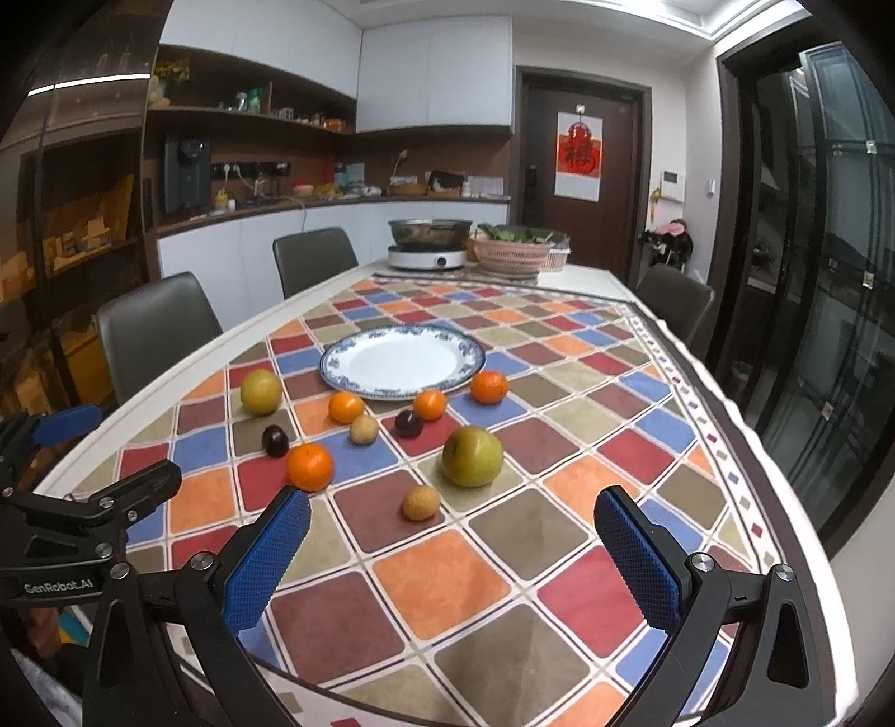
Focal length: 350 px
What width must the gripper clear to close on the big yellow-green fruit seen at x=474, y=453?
The big yellow-green fruit seen at x=474, y=453 is roughly 4.8 centimetres across.
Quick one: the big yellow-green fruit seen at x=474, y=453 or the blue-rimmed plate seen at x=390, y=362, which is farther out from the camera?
Between the blue-rimmed plate seen at x=390, y=362 and the big yellow-green fruit seen at x=474, y=453, the greater distance from the camera belongs to the blue-rimmed plate.
